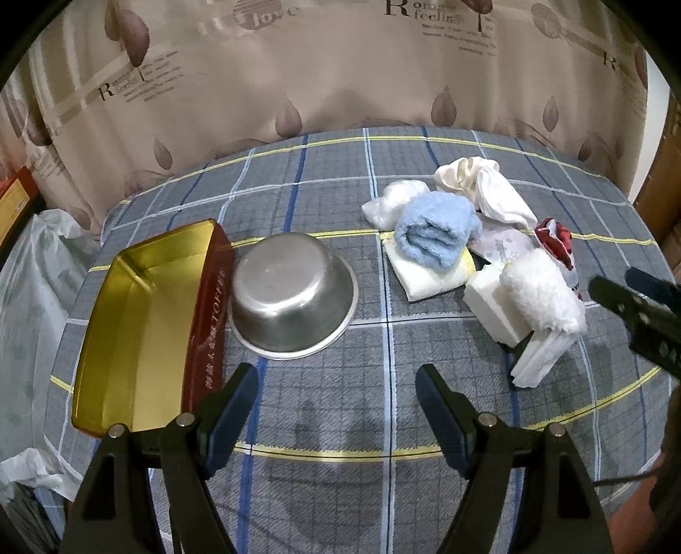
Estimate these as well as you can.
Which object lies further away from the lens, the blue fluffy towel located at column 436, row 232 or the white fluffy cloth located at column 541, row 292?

the blue fluffy towel

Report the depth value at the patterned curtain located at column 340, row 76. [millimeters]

~317 mm

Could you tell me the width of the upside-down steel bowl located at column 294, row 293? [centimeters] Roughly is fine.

~11 cm

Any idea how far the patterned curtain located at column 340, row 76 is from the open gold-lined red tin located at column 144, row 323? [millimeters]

~455 mm

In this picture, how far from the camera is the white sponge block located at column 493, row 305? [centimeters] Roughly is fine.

~18 cm

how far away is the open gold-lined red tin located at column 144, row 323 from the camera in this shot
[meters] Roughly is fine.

~0.24 m

